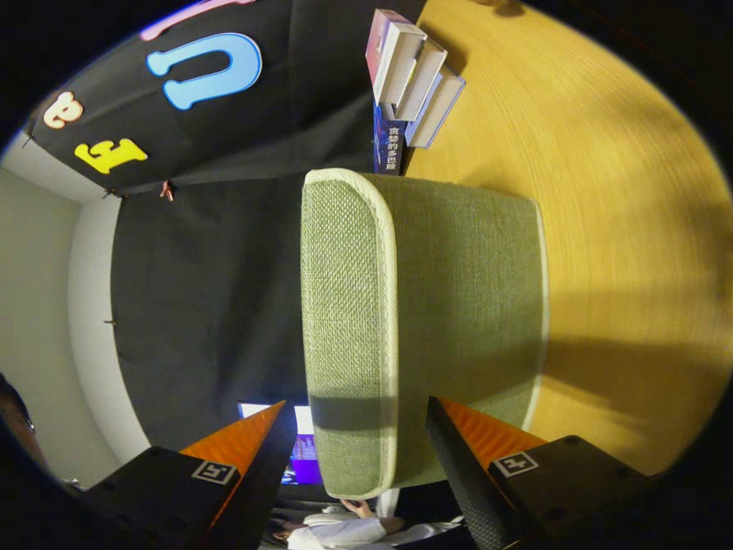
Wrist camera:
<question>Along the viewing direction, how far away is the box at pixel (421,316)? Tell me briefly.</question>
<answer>Measured from the camera, the box at pixel (421,316) is 15.7 centimetres away.</answer>
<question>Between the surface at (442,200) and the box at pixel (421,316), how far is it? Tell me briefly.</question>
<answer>distance from the box at pixel (421,316) to the surface at (442,200) is roughly 8.5 centimetres</answer>
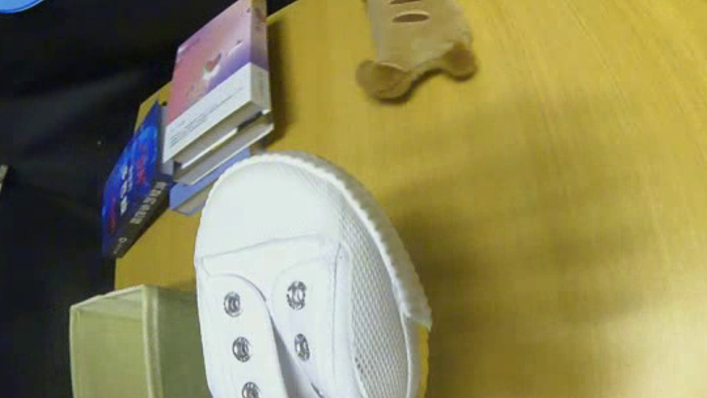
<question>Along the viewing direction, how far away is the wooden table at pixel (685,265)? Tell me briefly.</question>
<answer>Measured from the camera, the wooden table at pixel (685,265) is 23.2 centimetres away.</answer>
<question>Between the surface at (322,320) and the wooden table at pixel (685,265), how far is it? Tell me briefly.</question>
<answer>distance from the wooden table at pixel (685,265) to the surface at (322,320) is roughly 26.3 centimetres</answer>
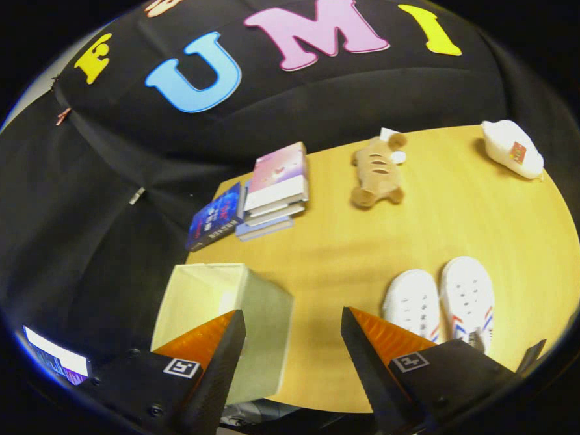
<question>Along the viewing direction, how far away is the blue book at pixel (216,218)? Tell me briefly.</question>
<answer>Measured from the camera, the blue book at pixel (216,218) is 61.1 centimetres away.</answer>
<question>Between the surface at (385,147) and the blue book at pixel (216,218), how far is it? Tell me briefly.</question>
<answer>distance from the blue book at pixel (216,218) to the surface at (385,147) is roughly 52.1 centimetres</answer>
